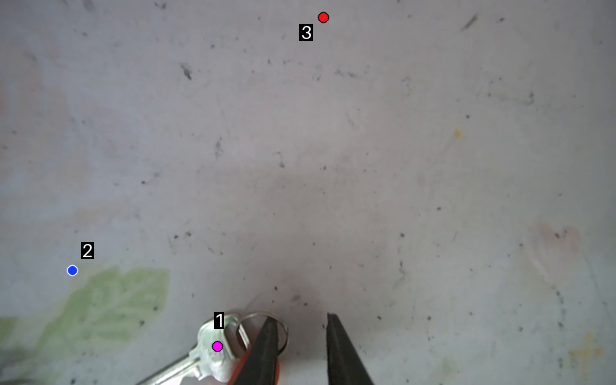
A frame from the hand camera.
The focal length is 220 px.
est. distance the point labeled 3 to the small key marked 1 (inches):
5.6
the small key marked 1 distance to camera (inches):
3.6
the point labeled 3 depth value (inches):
3.7
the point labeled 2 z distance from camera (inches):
3.4
